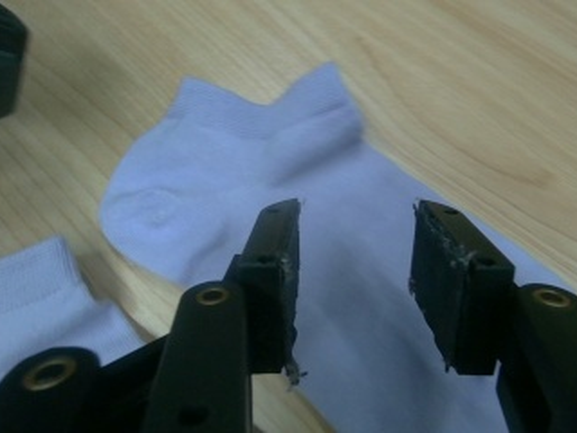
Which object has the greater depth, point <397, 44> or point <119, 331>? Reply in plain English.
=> That would be point <397, 44>.
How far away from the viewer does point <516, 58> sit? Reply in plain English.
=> Looks like 16cm.
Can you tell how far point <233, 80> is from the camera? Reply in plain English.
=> Close to 17cm.
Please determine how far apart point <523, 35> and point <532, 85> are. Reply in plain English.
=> Close to 3cm.
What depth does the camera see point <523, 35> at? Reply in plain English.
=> It's about 16cm away.
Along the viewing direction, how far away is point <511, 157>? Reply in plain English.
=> Close to 14cm.
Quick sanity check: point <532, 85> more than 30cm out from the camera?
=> No.
